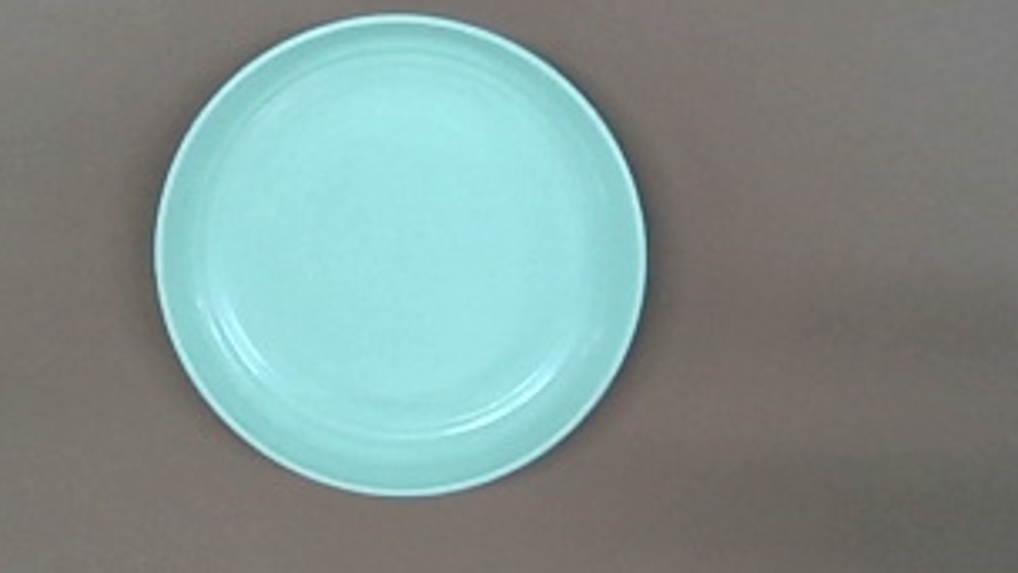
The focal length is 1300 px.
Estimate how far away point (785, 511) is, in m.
0.56
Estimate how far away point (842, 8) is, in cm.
52.1
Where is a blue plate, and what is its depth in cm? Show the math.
Location: (403, 219)
Opposite edges: (155, 256), (644, 256)
Span in pixels = 644 - 155 = 489 px
Real span ≈ 19.9 cm
Depth = focal length × real span / span in pixels = 1300 × 19.9 / 489 = 52.9 cm
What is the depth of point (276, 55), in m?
0.51
